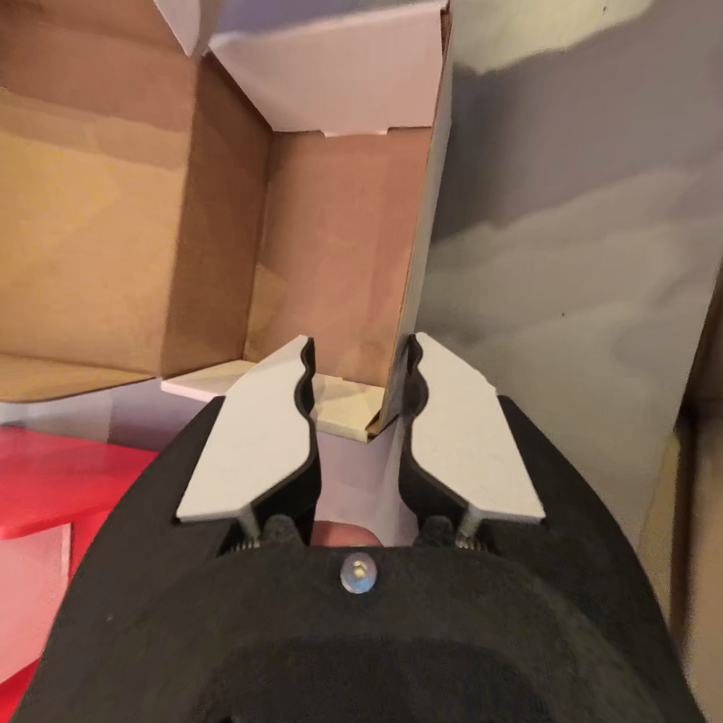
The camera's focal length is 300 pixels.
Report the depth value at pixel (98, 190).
About 0.135 m.
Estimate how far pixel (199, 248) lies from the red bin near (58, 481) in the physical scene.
About 0.126 m.
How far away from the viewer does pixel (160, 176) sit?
About 0.136 m.
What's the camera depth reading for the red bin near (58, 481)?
About 0.141 m.
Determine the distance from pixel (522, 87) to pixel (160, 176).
About 0.172 m.
